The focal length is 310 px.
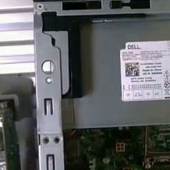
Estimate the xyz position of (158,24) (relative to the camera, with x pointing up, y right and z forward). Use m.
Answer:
(0.044, 0.053, 0.225)

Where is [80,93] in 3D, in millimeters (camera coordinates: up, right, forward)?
(-6, -3, 212)

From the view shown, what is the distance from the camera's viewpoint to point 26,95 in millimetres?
375

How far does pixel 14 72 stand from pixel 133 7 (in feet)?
0.673

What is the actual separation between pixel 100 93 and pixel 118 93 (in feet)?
0.045

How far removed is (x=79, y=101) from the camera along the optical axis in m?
0.223

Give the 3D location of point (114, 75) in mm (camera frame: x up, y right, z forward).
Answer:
(7, 21, 224)

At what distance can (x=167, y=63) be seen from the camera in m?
0.226

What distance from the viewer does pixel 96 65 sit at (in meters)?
0.223

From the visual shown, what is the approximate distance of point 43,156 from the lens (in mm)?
207

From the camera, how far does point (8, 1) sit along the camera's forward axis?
0.375 meters

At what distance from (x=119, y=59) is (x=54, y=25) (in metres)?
0.053

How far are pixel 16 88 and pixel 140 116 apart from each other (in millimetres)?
195

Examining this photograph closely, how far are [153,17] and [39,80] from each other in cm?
9.3

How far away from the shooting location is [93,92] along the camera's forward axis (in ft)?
0.732

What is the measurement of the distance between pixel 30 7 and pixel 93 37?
181 mm

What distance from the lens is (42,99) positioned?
20.7 cm

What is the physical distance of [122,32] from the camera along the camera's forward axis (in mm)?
224
